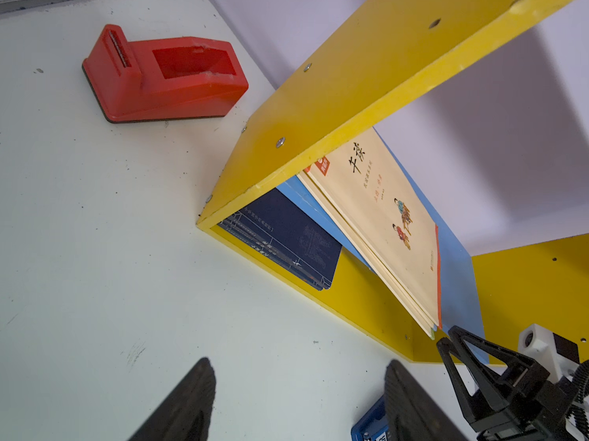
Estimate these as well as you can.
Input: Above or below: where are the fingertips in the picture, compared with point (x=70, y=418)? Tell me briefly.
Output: The fingertips appear above point (x=70, y=418) in the picture.
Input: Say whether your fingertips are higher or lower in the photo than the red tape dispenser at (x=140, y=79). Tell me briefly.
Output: The fingertips are lower in the photo.
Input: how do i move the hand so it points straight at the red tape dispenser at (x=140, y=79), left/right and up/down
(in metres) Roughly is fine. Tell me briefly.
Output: Translate 0.15 meters to the left and 0.09 meters up.
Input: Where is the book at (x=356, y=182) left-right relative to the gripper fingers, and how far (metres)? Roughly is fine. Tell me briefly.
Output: 0.06 meters to the right, roughly.
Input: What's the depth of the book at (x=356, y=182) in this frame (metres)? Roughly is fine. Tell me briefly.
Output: The book at (x=356, y=182) sits about 0.29 meters away.
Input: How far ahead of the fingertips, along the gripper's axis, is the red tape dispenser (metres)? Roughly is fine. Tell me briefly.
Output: Close to 0.22 meters.
